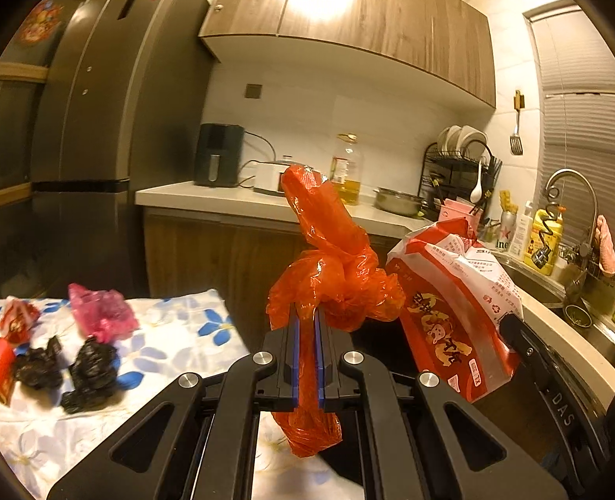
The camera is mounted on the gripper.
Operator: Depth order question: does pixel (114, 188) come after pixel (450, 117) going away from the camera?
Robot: no
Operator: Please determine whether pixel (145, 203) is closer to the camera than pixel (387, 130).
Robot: yes
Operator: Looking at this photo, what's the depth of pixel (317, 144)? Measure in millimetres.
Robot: 1235 mm
